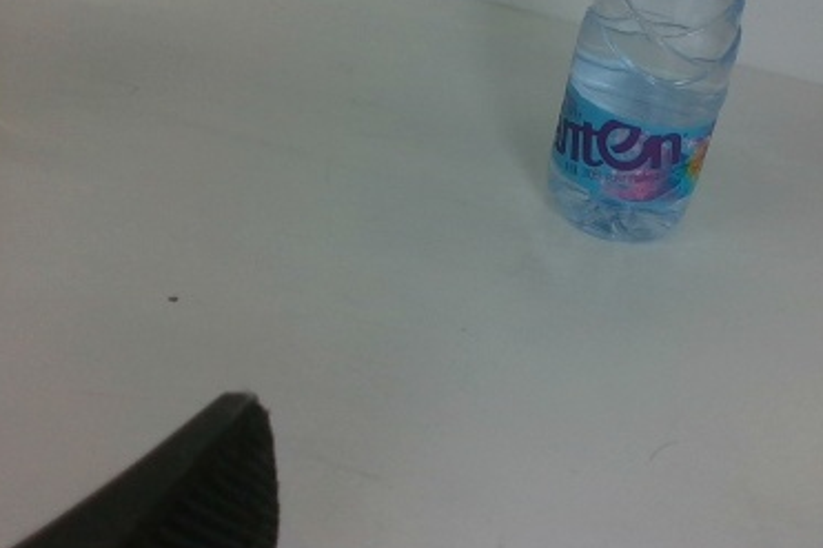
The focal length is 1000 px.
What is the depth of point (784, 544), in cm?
30.9
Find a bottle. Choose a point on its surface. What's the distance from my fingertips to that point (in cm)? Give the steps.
Where the fingertips would meet: pixel (568, 458), depth ≈ 11.9 cm
Bottle: pixel (657, 41), depth ≈ 38.0 cm
Forward = object depth - fingertip depth = 38.0 - 11.9 = 26.1 cm
Right of the fingertips ≈ 4.9 cm
Down from the fingertips ≈ -8.9 cm
Distance = √(forward² + right² + down²) = √(26.1² + 4.9² + (-8.9)²) = 28.0 cm
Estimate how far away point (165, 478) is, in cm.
9.2
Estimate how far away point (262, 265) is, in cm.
37.6
